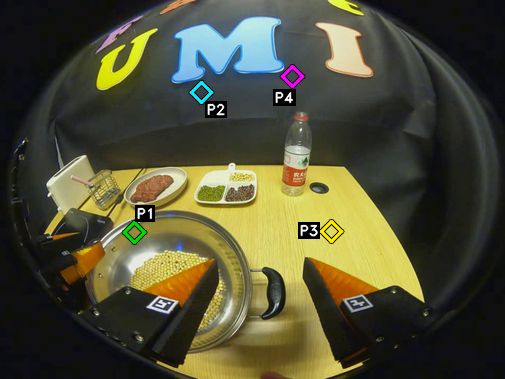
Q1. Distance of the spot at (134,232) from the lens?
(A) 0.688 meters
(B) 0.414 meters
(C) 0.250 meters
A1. (C)

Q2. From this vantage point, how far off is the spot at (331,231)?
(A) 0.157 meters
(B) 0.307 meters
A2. (B)

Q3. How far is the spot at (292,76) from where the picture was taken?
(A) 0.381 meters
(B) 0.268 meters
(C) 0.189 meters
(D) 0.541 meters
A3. (A)

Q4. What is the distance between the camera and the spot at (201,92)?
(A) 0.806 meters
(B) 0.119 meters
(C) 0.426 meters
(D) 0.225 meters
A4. (C)

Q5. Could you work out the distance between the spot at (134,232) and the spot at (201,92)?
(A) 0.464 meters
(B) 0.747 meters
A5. (A)

